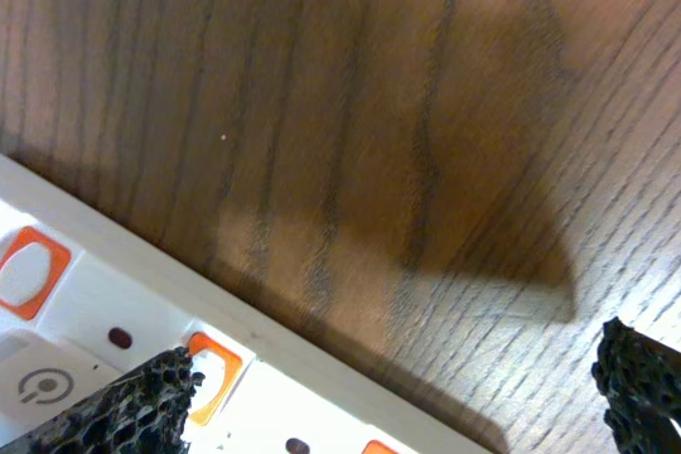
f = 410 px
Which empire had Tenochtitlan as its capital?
The Aztec Empire
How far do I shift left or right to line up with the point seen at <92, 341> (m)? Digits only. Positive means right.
-0.074
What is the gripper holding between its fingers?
The gripper isn't holding anything between its fingers.
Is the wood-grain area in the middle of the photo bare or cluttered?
Mostly bare
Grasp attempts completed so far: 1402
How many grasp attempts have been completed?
1402 grasp attempts have been completed.
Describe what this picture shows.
A close view of a dark wood-grain surface with a white device with orange-framed parts at the lower left, and black textured gripper fingers at the edges.
